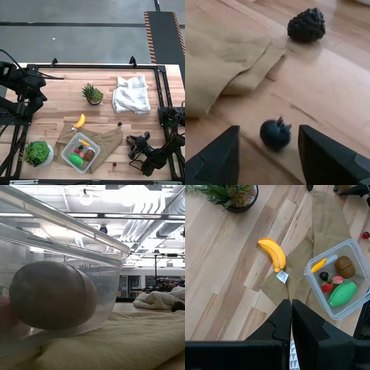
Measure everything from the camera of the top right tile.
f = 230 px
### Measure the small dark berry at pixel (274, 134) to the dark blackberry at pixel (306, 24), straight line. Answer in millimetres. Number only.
90

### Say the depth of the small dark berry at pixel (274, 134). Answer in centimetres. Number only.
10.7

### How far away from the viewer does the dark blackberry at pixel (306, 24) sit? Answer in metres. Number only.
0.159

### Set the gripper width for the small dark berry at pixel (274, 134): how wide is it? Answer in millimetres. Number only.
16

